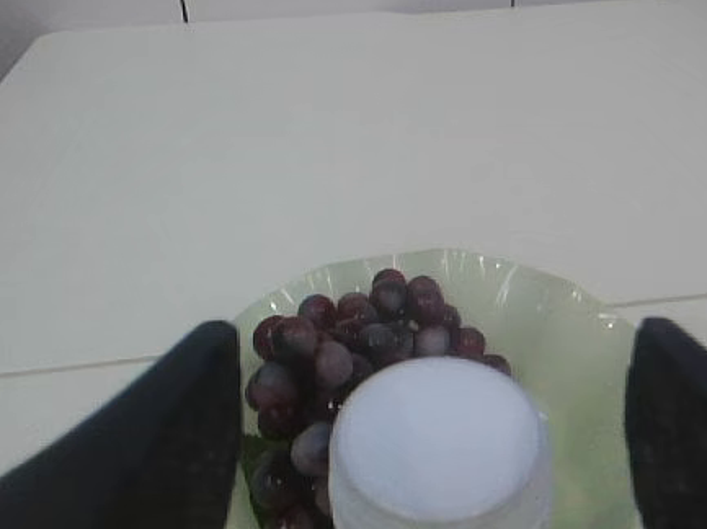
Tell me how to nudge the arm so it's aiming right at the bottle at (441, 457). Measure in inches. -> Right: 0.1 inches / down: 1.0 inches
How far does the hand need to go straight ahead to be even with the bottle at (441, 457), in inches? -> 0.4 inches
